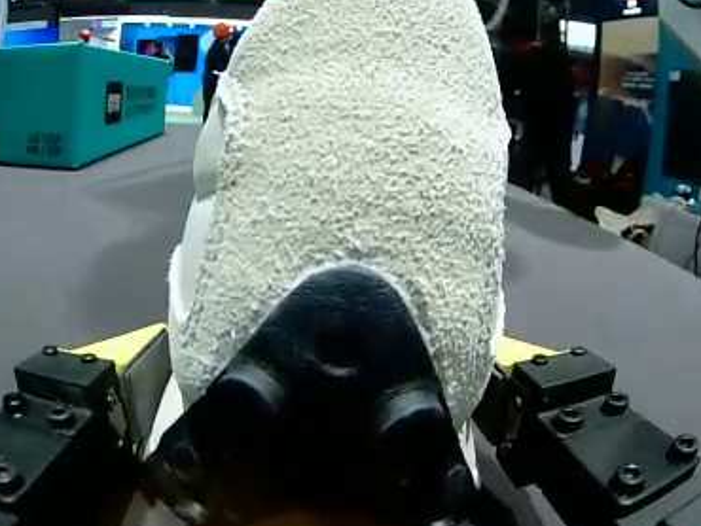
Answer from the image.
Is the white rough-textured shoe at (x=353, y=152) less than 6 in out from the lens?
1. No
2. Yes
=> 2. Yes
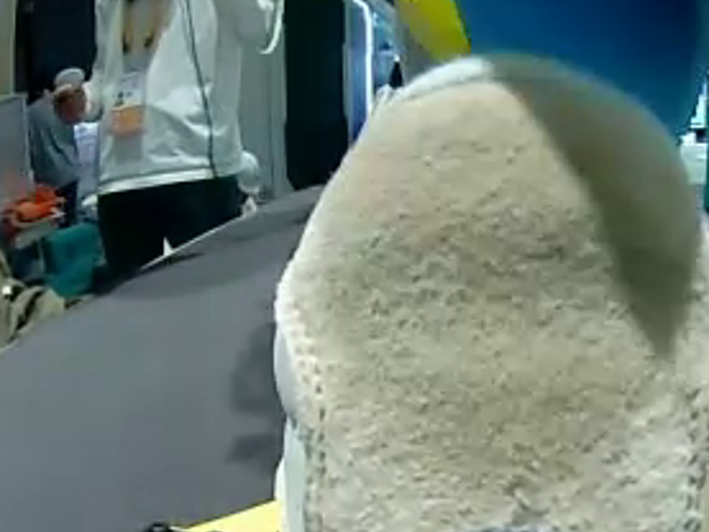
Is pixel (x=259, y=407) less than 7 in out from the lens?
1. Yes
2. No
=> 2. No
